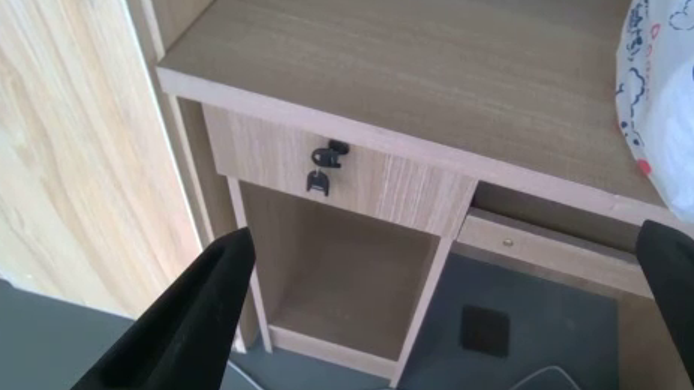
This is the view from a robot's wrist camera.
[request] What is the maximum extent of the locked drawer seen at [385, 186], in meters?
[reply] 0.261
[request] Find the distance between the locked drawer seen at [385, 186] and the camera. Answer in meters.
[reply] 0.479
